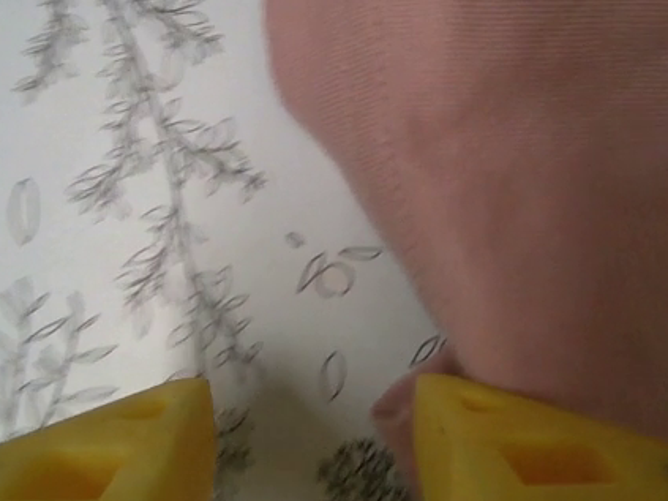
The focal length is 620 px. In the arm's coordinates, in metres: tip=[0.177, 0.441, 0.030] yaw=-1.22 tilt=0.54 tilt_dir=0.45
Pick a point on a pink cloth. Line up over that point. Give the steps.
Pink cloth: pixel (551, 218)
Spot straight below the gripper: (317, 384)
Offset right in the image ≈ 0.035 m
Offset up in the image ≈ 0.028 m
Image right, in the arm's axes = (cos(yaw), sin(yaw)) = (cos(-1.22), sin(-1.22)) = (0.344, -0.939)
Image up, in the arm's axes = (-sin(yaw), cos(yaw)) = (0.939, 0.344)
Move = offset right × image right + offset up × image up = 0.035 × (0.344, -0.939) + 0.028 × (0.939, 0.344) = (0.038, -0.023) m
Target = tip + move = (0.177, 0.441) + (0.038, -0.023) = (0.215, 0.418) m
Length of the move = √(0.038² + (-0.023)²) = 0.044 m
Lined up to begin with (within 0.02 m)? 0.044 ≥ 0.02, so no
